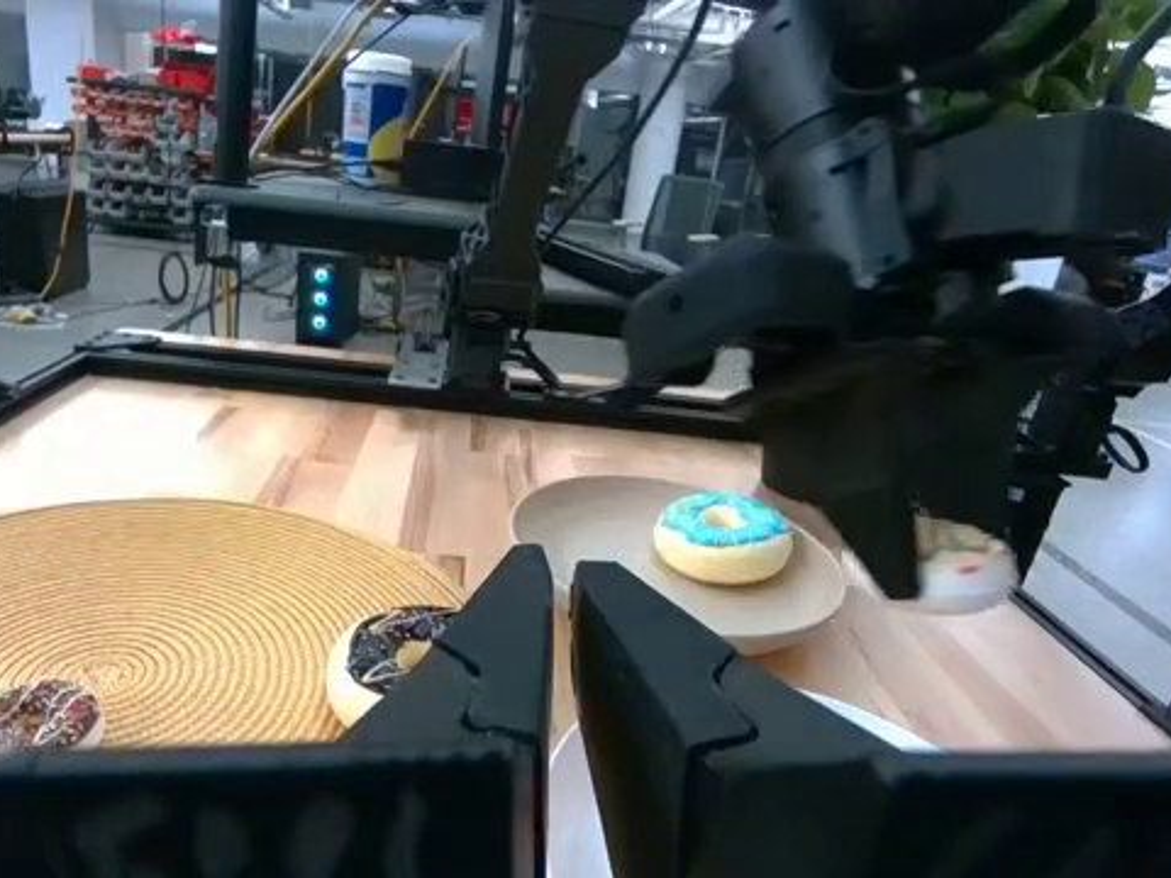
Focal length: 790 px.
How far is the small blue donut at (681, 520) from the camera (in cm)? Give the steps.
True size ≈ 7.8 cm
Edges: (662, 520), (784, 520)
Apparent size = 784 - 662 = 122 px
Depth = focal length * true size / apparent size = 790 * 7.8 / 122 = 50.5 cm
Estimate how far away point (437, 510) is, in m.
0.616
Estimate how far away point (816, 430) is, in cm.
24.9
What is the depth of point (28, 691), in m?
0.311
